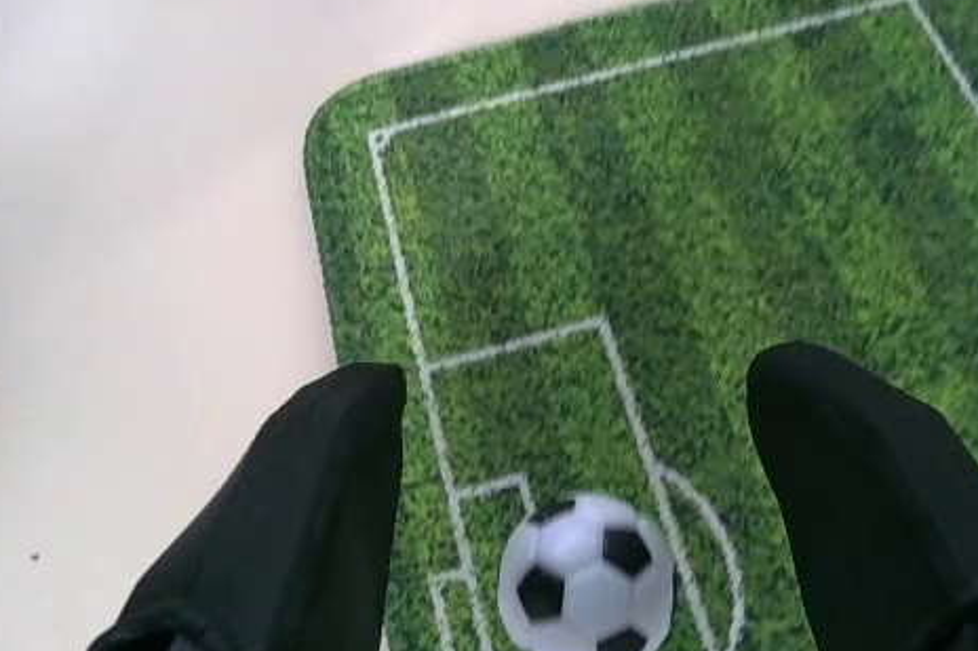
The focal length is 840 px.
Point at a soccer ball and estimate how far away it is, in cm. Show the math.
Pixel: (584, 586)
Endpoints: (507, 628), (668, 555)
Size in pixels = √((668 - 507)² + (628 - 555)²) = 177 px
Real size ≈ 2.5 cm
Distance = focal length × real size / size in pixels = 840 × 2.5 / 177 = 11.9 cm
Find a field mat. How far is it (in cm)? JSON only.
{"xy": [831, 192], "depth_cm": 15.3}
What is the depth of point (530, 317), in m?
0.150
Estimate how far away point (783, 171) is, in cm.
15.6
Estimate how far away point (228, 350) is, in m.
0.153
